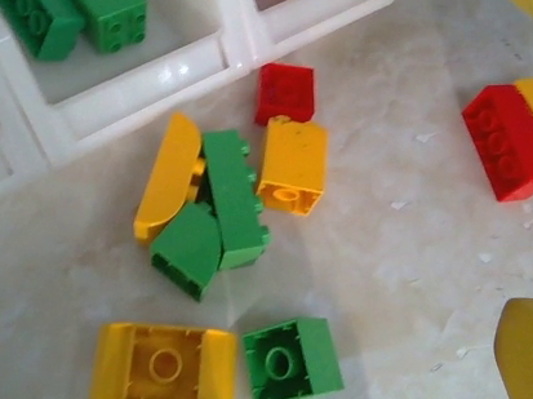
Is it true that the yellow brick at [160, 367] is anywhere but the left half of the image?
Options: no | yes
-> no
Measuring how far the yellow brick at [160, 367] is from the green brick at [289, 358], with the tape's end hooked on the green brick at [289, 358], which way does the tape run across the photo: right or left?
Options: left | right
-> left
